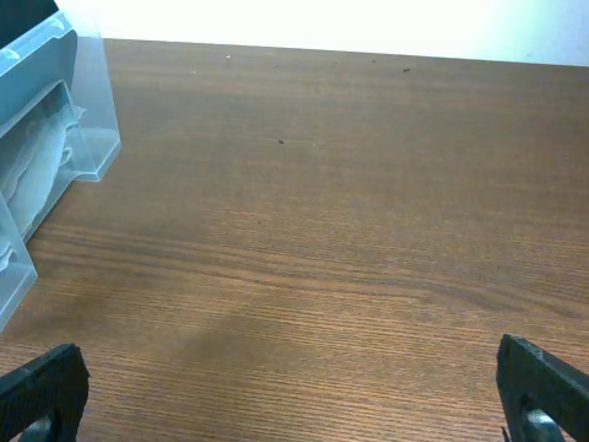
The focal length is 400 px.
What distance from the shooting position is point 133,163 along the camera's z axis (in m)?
0.371

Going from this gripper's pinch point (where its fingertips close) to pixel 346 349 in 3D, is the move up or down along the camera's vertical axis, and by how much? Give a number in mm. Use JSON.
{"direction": "down", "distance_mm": 45}

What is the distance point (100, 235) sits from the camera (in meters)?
0.304

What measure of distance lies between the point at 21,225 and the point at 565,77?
64.0 centimetres

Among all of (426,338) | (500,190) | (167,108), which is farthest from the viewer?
(167,108)

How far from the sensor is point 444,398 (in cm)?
23.1

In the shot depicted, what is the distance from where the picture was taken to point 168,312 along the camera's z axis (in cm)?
26.0

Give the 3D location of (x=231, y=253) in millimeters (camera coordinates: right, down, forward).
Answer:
(-48, 25, 299)

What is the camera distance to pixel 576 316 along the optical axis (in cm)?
27.5

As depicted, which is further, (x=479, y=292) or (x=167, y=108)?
(x=167, y=108)

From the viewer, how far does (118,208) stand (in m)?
0.326

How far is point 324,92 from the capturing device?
19.06 inches

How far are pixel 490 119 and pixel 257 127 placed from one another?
0.260 m

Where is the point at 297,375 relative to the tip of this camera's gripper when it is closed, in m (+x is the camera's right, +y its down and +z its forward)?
(0.006, 0.056, 0.141)

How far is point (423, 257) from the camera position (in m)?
0.305

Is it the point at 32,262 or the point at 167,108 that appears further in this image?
the point at 167,108

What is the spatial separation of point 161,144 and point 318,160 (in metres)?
0.158

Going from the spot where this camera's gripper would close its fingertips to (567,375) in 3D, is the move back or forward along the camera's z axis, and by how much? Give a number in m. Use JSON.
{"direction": "back", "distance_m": 0.019}

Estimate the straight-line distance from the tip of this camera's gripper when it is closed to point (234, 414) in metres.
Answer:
0.145

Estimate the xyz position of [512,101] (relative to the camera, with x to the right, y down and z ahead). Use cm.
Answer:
(26.0, -14.3, 48.5)

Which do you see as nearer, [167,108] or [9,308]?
[9,308]

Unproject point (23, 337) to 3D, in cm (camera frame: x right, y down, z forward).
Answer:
(-17.1, 7.3, 24.1)

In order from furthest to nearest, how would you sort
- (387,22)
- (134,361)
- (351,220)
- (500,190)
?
(387,22) > (500,190) > (351,220) > (134,361)

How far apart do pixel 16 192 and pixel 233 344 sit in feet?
0.599

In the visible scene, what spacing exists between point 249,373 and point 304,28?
48.6cm

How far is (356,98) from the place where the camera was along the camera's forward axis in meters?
0.475

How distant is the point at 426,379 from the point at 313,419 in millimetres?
71
